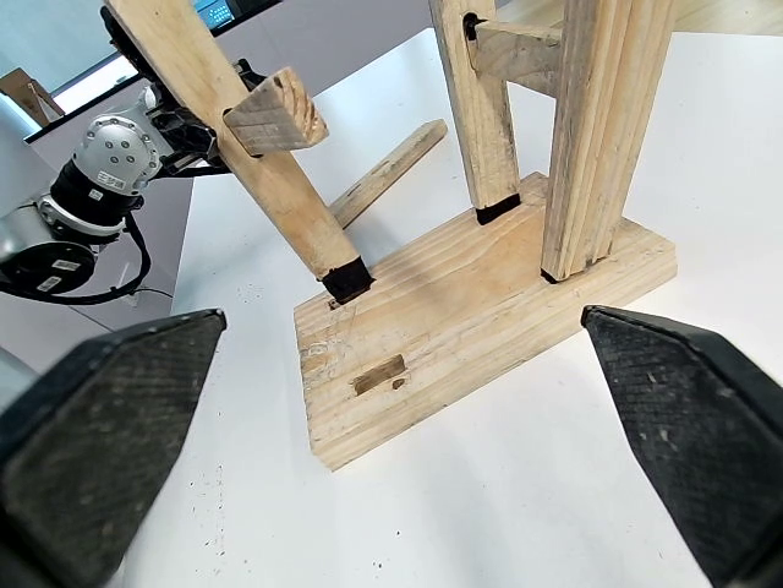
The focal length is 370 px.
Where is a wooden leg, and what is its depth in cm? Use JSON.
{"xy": [616, 39], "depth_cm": 12.9}
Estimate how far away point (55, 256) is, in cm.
30.5
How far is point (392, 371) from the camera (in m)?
0.230
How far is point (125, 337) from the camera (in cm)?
6.5
